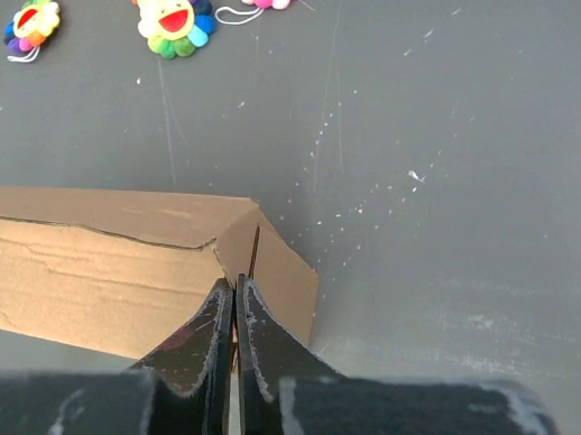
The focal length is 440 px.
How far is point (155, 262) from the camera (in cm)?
18.0
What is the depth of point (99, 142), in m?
0.43
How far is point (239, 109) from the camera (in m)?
0.39
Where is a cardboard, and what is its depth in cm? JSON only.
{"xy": [94, 269], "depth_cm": 19.0}
